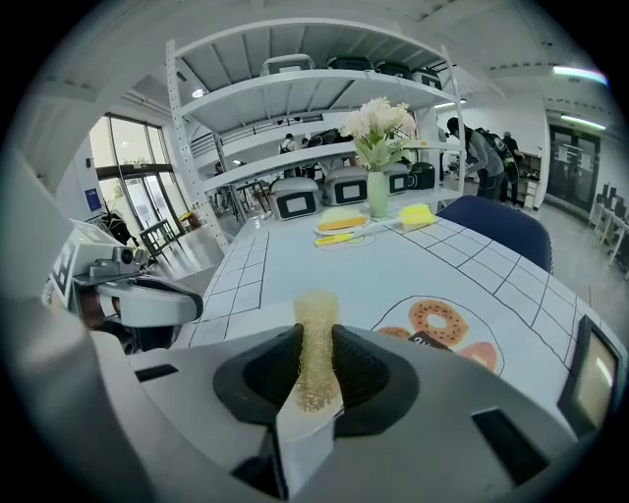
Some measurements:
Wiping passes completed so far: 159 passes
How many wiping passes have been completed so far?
So far, 159 passes have been completed.
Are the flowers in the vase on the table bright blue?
No, the flowers are pale, in white and soft pink tones.
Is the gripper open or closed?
The gripper is closed around a pale, bristly object.
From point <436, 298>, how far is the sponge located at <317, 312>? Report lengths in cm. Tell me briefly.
Approximately 15.7 centimetres.
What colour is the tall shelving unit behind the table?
The shelving unit is white.
